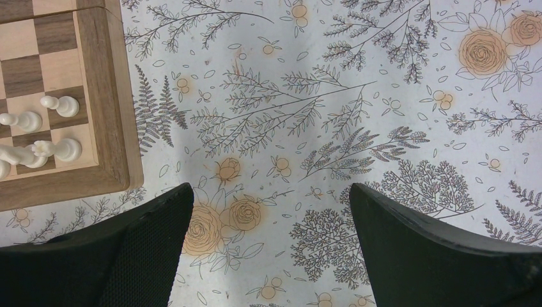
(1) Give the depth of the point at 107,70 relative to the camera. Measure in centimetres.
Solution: Its depth is about 21.1 centimetres.
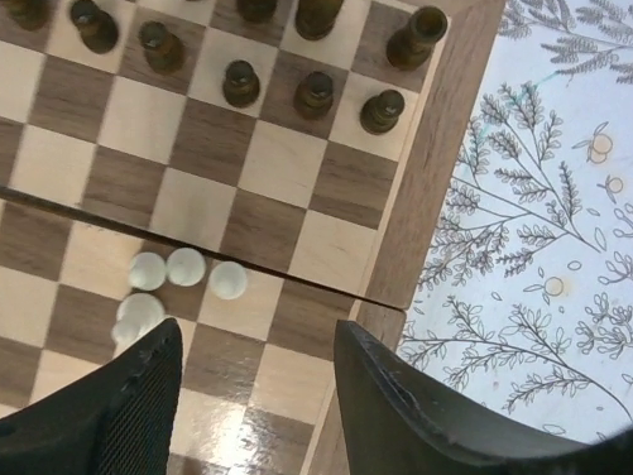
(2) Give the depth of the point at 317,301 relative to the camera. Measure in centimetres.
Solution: Its depth is about 23.4 centimetres.
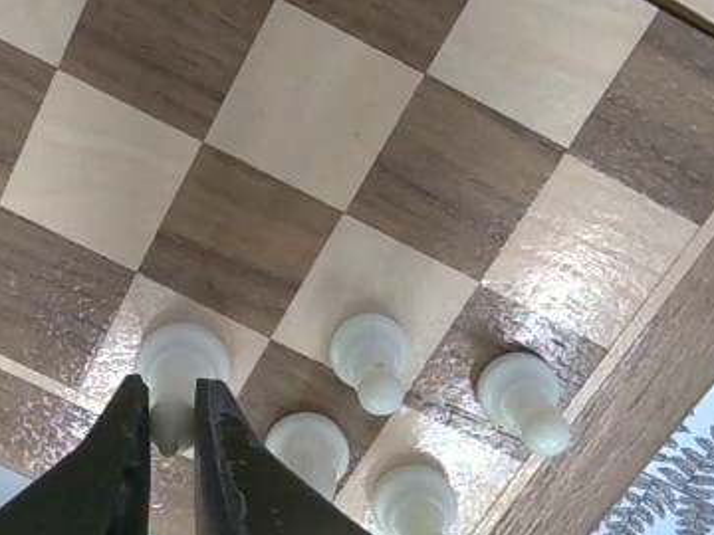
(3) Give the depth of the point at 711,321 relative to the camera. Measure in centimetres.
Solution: Its depth is about 18.8 centimetres.
